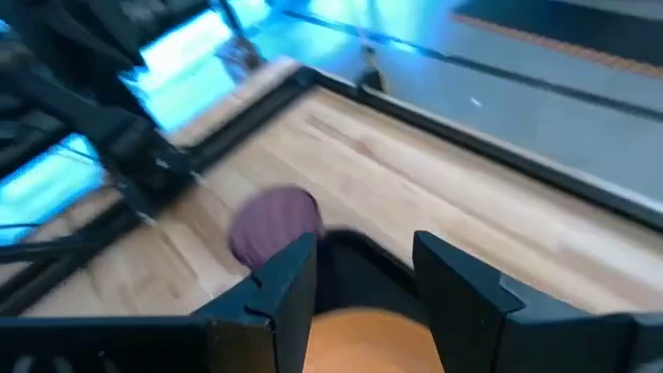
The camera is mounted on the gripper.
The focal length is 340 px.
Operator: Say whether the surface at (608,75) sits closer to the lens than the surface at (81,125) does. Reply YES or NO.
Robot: NO
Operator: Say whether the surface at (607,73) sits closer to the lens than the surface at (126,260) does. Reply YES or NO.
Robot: NO
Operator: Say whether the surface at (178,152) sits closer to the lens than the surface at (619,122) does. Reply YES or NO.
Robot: YES
